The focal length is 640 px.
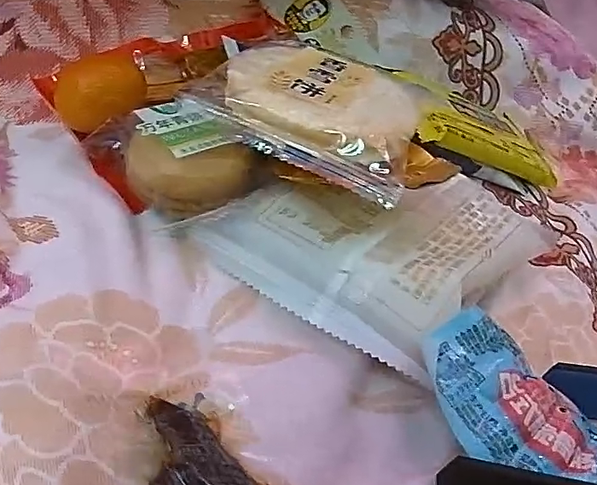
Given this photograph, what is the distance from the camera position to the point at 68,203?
0.726ft

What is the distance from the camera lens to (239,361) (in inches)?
7.46

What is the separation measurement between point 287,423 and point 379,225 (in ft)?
0.26

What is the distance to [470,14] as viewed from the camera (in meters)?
0.35

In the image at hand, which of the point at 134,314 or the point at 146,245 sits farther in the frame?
the point at 146,245

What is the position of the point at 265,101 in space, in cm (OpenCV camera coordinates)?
(-1.0, -4.8, 21.3)

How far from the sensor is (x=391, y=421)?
19.1 centimetres

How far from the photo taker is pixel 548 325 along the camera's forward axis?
25.1cm

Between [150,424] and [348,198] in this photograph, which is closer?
[150,424]

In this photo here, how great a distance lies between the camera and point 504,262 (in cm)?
24.1

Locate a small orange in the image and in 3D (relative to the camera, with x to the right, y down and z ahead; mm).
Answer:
(99, 91), at (-73, -59, 229)

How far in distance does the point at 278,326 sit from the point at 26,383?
0.08m

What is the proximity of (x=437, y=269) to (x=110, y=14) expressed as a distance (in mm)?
182

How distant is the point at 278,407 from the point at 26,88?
17.8 cm

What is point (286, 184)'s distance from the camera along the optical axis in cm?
23.1

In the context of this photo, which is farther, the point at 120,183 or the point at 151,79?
the point at 151,79

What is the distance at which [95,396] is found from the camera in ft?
0.55

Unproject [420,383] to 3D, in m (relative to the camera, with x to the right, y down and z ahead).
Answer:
(0.041, 0.046, 0.207)
